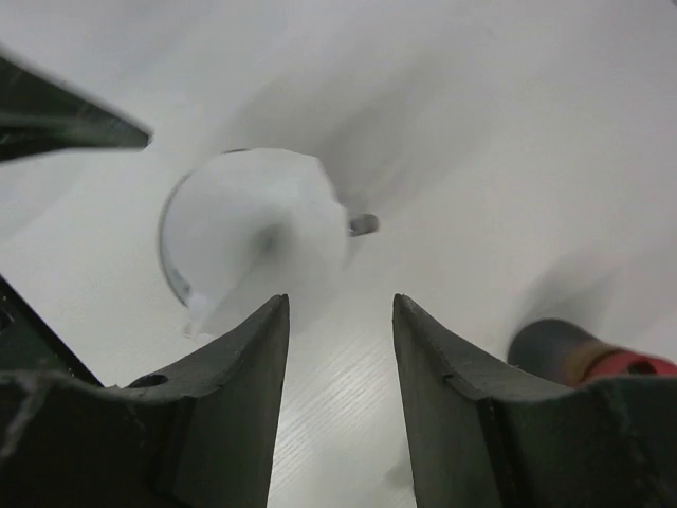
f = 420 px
Which way is the white filter at <255, 227> from the fingertips, left or right, and how far? Left: 2.3 inches
What's the approach distance from the fingertips to the white filter at <255, 227>? 4.5 inches
